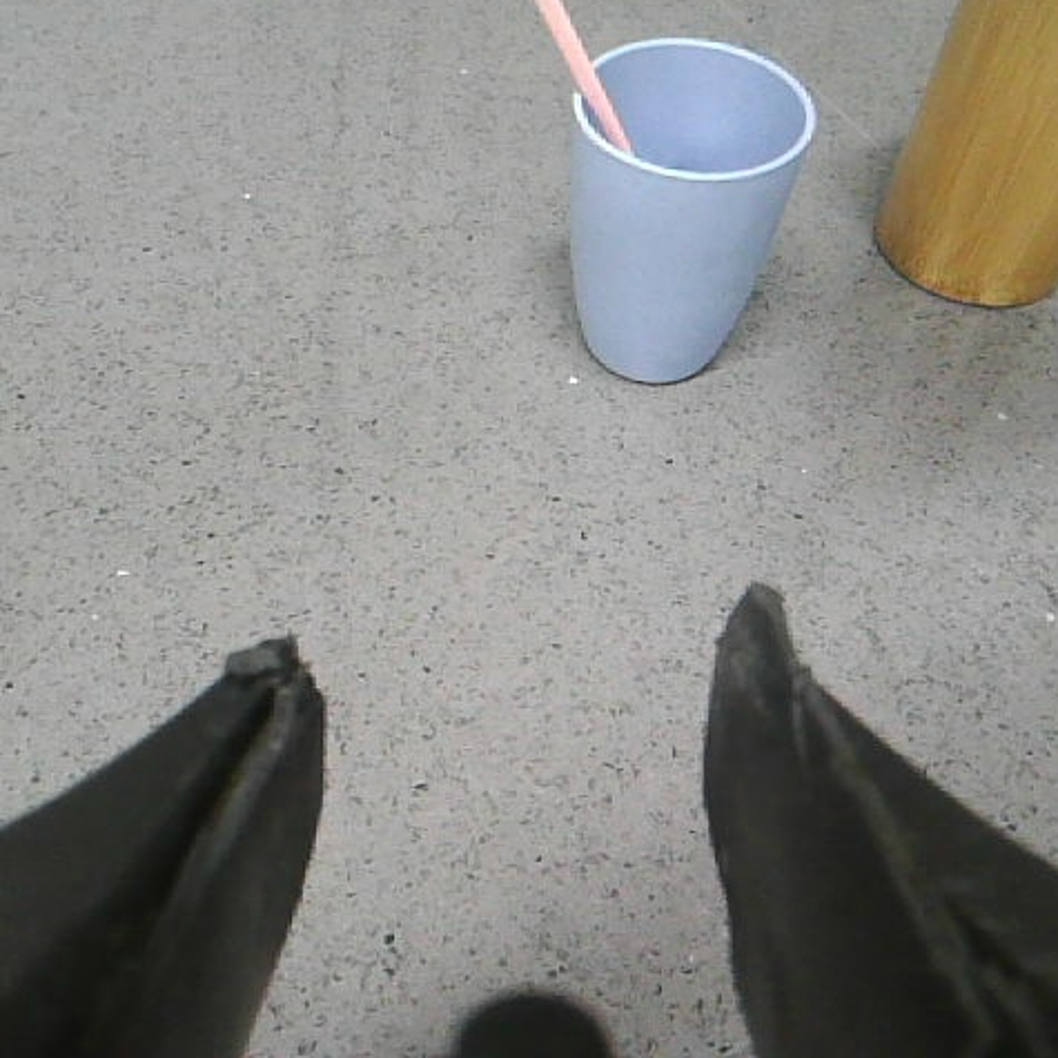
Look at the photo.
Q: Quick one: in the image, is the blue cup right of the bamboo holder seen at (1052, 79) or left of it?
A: left
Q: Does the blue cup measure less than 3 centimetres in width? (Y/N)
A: N
